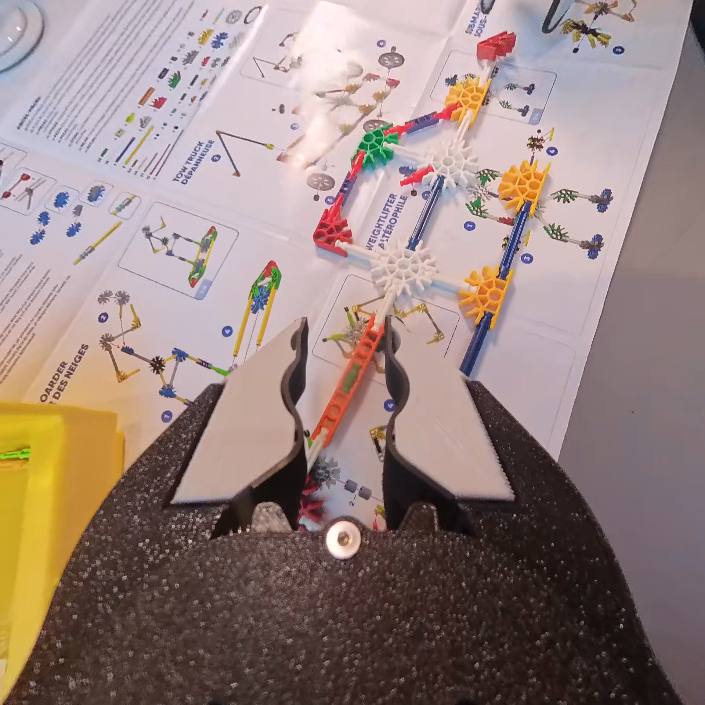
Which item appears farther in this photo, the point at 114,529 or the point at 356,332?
the point at 356,332

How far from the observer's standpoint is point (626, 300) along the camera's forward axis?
0.162 metres

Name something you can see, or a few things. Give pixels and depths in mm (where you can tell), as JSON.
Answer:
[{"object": "yellow box", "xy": [57, 476], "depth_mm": 115}, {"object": "white snowflake connector", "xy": [403, 265], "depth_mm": 176}, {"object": "printed instruction sheet", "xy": [152, 191], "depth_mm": 203}, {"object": "clear dome", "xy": [15, 34]}]

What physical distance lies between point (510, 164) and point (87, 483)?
0.924ft

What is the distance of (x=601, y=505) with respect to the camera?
141mm

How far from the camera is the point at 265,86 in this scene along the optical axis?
21.7 centimetres

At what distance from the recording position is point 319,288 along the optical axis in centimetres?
17.8

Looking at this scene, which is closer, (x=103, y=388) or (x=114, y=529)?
(x=114, y=529)

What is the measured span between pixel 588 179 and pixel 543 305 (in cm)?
8.8

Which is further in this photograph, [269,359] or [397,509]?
[397,509]

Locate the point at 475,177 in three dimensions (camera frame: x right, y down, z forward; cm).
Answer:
(7.8, -11.1, 18.8)

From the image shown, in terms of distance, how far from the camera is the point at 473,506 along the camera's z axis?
62 millimetres

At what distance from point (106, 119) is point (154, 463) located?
0.286m

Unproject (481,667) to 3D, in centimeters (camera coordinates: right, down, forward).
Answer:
(1.7, 4.2, 3.9)

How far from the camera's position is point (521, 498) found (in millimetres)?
63

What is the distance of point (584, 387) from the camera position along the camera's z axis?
0.154 metres

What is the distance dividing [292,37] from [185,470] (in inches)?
12.18

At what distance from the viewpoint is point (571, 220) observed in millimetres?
176
